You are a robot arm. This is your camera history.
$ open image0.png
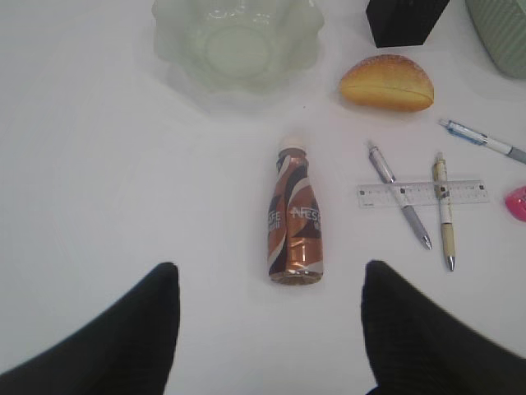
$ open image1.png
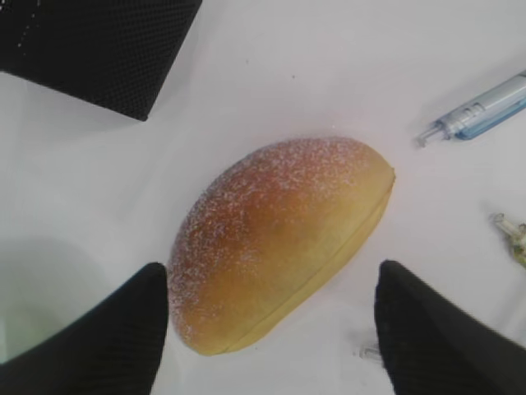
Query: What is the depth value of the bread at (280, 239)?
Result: The range from the camera to the bread at (280, 239) is 14.3 cm.
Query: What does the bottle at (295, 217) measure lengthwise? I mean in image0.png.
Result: The overall length of the bottle at (295, 217) works out to 15.4 cm.
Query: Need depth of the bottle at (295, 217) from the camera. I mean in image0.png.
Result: The bottle at (295, 217) sits 41.3 cm from the camera.
